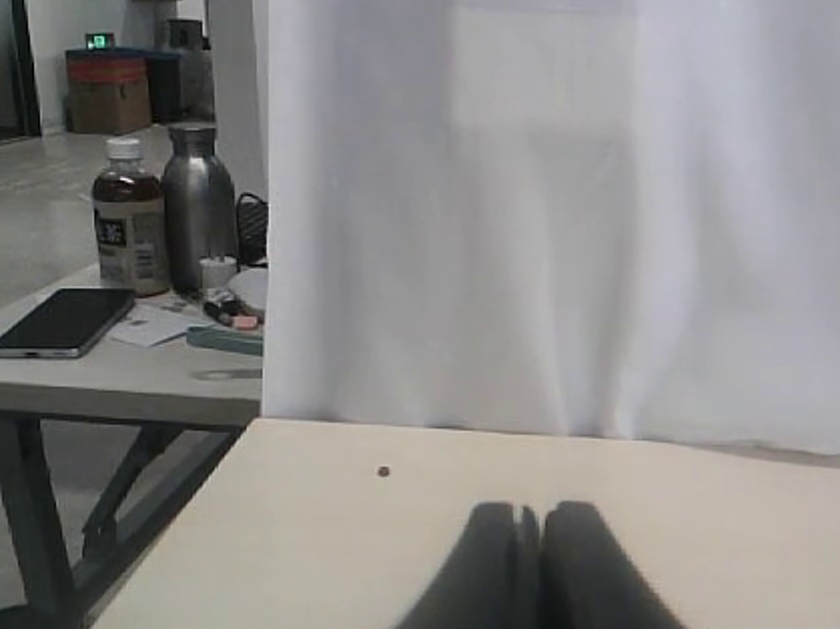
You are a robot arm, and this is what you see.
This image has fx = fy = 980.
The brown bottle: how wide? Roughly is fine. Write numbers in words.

seventy-one millimetres

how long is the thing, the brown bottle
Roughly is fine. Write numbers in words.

one hundred fifty-nine millimetres

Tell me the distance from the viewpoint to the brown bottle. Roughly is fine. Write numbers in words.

one thousand twenty-seven millimetres

